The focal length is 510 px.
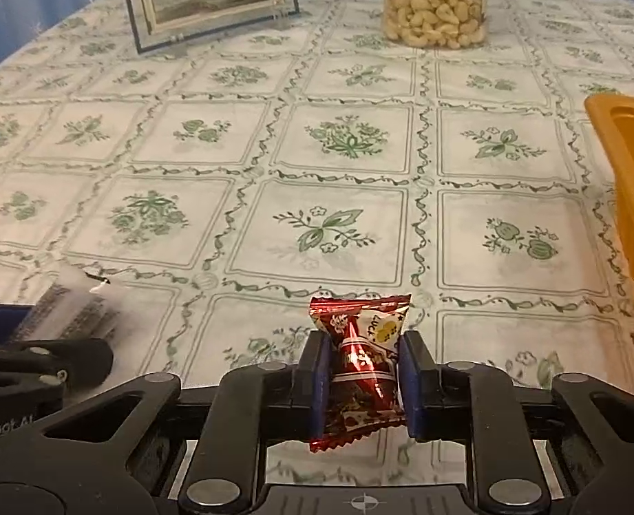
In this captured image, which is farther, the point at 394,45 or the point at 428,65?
the point at 394,45

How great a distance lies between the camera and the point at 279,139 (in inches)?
12.69

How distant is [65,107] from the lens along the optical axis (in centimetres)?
38.6

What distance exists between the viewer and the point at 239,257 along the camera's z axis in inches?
9.89

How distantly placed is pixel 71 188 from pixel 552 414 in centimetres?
30.9

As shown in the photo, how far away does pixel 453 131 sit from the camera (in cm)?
31.6

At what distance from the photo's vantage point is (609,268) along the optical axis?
8.78 inches

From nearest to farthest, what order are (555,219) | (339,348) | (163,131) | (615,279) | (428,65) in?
1. (339,348)
2. (615,279)
3. (555,219)
4. (163,131)
5. (428,65)

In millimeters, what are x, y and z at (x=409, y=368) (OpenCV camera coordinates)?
(21, 25, 114)

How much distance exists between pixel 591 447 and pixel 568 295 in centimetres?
16.9

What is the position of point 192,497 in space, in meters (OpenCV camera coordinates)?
(-0.016, 0.030, 0.059)

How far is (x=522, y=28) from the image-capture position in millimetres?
459

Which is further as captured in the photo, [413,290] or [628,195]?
[413,290]

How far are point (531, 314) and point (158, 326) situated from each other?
6.44 inches

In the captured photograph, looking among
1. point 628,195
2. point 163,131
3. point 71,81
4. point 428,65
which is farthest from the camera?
point 71,81

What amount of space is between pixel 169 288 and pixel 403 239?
116mm

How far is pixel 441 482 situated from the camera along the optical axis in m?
0.16

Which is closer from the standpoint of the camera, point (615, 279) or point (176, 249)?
point (615, 279)

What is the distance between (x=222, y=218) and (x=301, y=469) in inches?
5.77

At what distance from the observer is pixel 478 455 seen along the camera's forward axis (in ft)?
0.21

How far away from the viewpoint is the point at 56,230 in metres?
0.28

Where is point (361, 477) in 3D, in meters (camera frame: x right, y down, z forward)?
(0.014, 0.076, 0.167)

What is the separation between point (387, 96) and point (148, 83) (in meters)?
0.20
